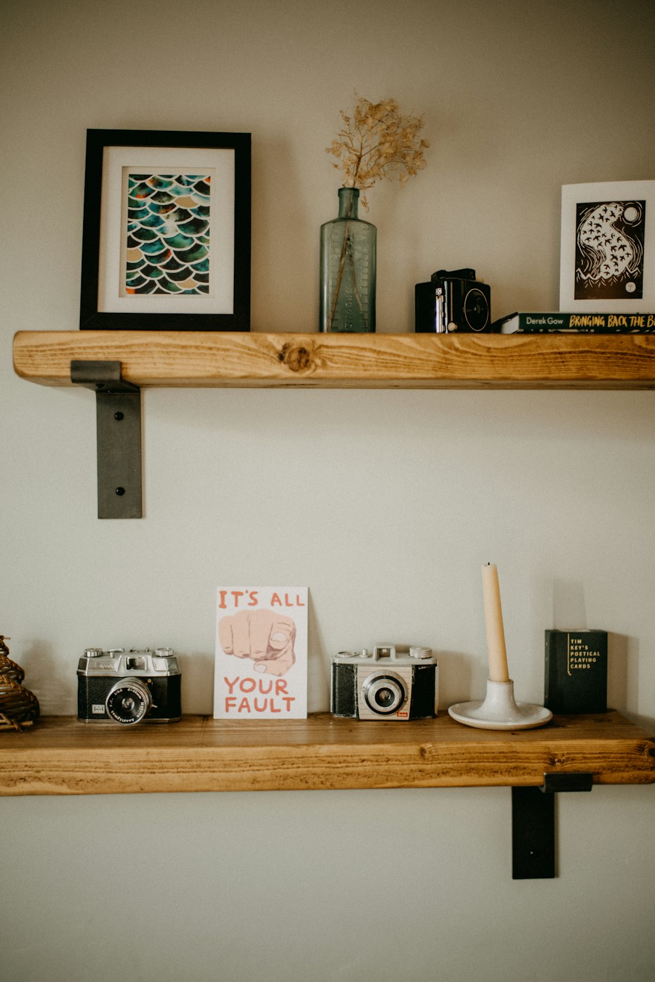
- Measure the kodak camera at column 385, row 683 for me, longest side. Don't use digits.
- Five inches.
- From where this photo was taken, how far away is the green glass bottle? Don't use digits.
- Forty-two inches.
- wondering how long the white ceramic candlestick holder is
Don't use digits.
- Five inches.
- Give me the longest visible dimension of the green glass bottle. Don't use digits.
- Six inches.
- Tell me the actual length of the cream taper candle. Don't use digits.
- Five inches.
